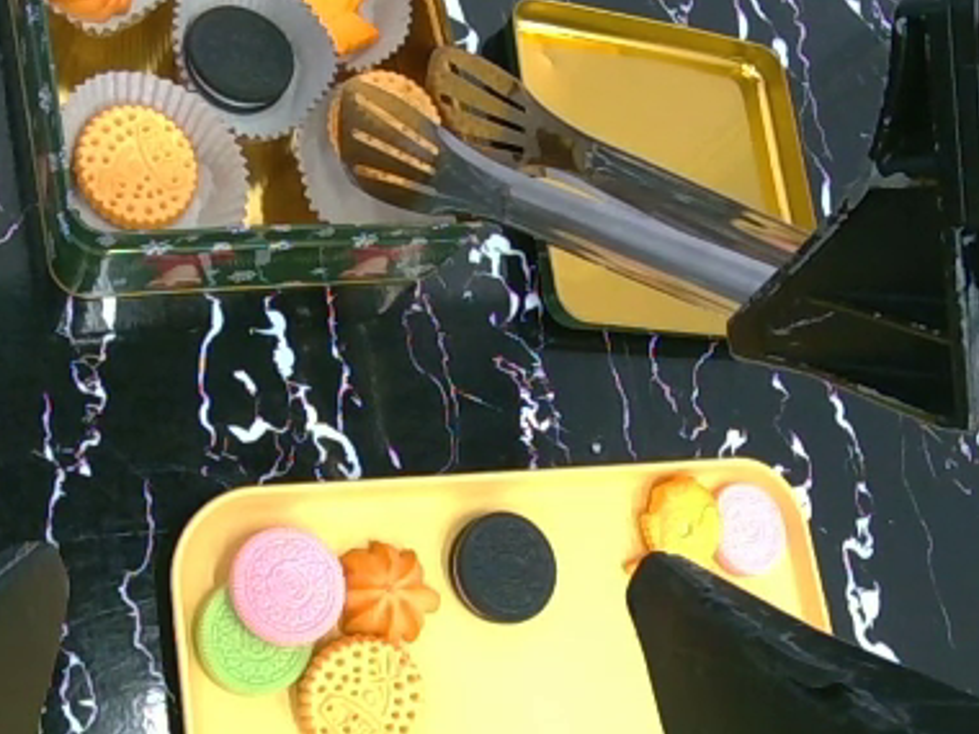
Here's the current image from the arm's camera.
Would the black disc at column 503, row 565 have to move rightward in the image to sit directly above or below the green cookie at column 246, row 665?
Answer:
no
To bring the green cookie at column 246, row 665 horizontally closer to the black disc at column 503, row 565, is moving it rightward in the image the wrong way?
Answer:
no
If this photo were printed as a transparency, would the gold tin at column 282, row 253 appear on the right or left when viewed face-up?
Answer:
left
